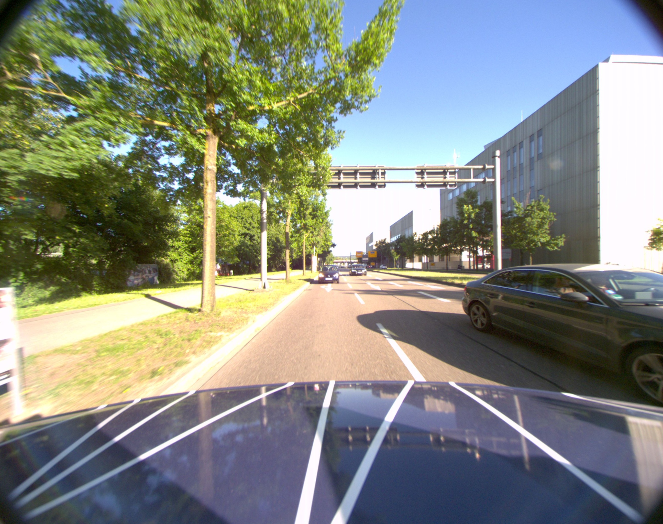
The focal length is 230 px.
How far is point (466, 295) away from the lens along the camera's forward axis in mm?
5223

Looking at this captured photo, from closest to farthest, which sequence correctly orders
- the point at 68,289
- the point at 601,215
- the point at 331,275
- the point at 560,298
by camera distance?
the point at 560,298
the point at 68,289
the point at 331,275
the point at 601,215

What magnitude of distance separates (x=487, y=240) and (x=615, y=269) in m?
12.5

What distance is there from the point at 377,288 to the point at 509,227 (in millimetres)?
23902

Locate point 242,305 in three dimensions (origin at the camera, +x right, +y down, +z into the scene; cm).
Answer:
(-332, 151, 853)

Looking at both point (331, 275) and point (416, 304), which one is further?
point (331, 275)

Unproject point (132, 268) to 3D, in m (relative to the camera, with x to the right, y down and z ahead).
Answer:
(-12.59, 0.21, 14.59)

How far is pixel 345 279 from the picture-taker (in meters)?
23.4

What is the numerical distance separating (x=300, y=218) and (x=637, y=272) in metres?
37.4

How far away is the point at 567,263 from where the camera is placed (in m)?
29.4

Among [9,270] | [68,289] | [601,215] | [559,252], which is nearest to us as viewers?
[9,270]

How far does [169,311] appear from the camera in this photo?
782cm

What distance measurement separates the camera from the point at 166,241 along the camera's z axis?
1637 cm

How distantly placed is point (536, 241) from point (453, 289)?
2750 centimetres

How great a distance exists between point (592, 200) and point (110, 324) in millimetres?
41879

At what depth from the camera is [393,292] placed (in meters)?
12.6

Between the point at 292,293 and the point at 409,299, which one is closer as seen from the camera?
the point at 409,299

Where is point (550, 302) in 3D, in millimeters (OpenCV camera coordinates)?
(3531, 618, 3774)

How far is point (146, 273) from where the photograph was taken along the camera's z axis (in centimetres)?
1741

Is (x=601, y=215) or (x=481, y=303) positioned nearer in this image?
(x=481, y=303)

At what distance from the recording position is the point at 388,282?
18.5 metres

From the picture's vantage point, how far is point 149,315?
7.18 meters

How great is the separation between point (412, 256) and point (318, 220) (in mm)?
57765
